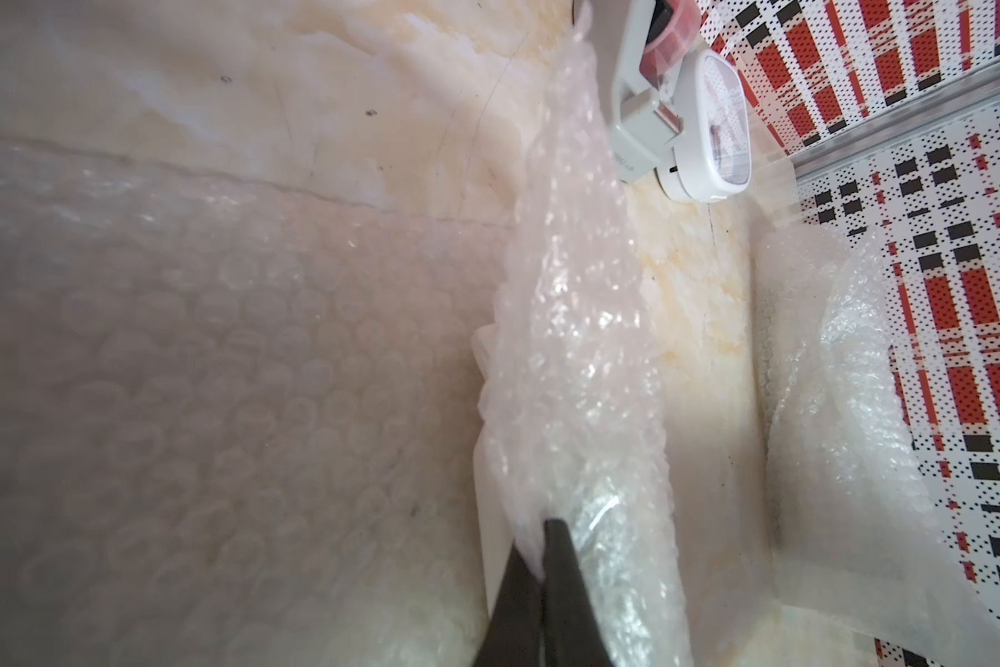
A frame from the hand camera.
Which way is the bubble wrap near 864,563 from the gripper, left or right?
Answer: Right.
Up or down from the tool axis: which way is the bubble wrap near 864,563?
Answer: Down.
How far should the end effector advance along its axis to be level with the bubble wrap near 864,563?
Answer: 9.9 centimetres.
